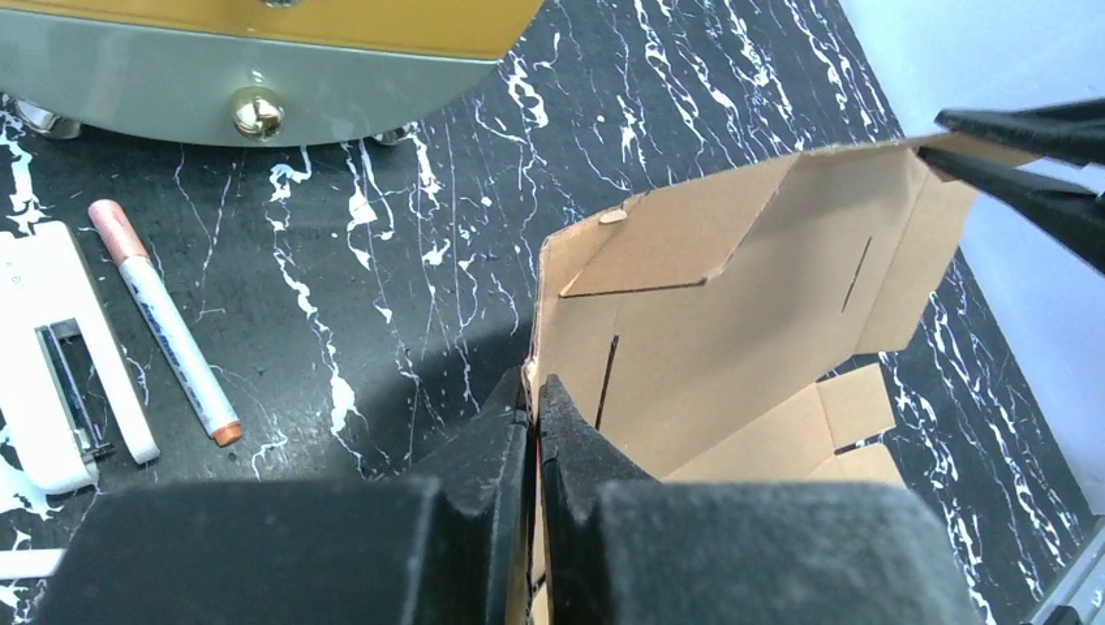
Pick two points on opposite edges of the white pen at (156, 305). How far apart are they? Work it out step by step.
Physical size ≈ 12.3 cm
Edge pixels: (99, 201), (231, 442)
Apparent size = √((231 - 99)² + (442 - 201)²) = 275 px
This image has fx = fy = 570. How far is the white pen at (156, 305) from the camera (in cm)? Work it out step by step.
Distance from the camera = focal length · physical size / apparent size = 570 · 12.3 / 275 = 25.5 cm
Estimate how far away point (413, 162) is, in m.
0.343
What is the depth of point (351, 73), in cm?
24.8
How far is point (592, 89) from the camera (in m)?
0.441
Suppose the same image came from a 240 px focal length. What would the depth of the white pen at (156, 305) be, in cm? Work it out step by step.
Distance from the camera = focal length · physical size / apparent size = 240 · 12.3 / 275 = 10.7 cm
